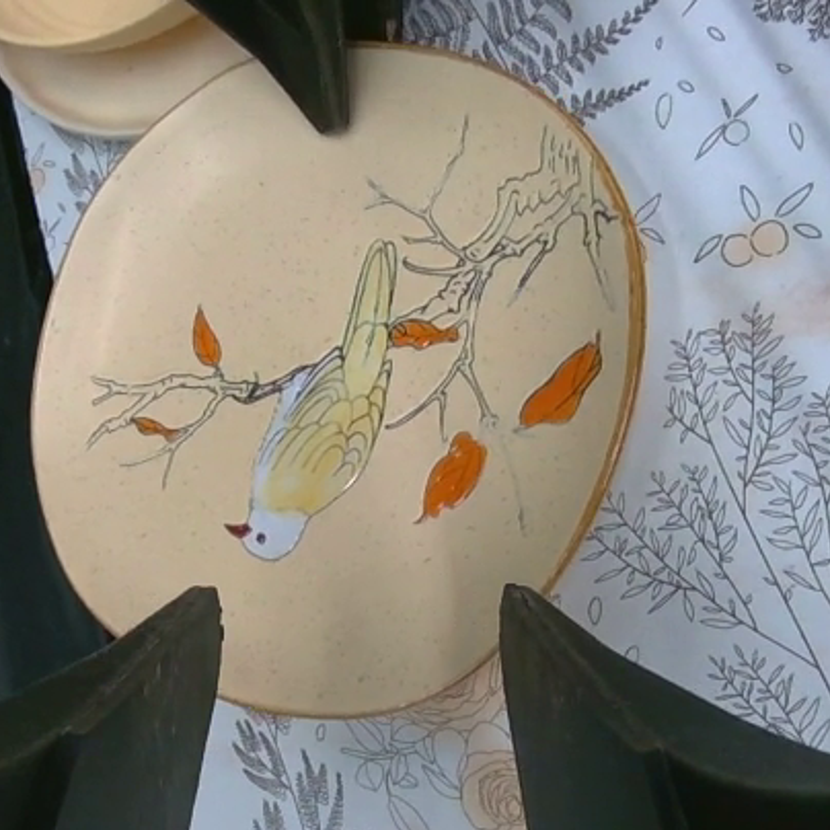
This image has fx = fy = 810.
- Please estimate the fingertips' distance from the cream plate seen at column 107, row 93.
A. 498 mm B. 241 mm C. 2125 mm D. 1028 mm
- B. 241 mm
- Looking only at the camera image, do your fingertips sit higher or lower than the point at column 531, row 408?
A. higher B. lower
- B. lower
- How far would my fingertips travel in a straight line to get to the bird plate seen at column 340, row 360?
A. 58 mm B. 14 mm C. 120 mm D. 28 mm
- C. 120 mm
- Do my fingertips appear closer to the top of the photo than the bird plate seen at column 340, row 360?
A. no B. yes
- A. no
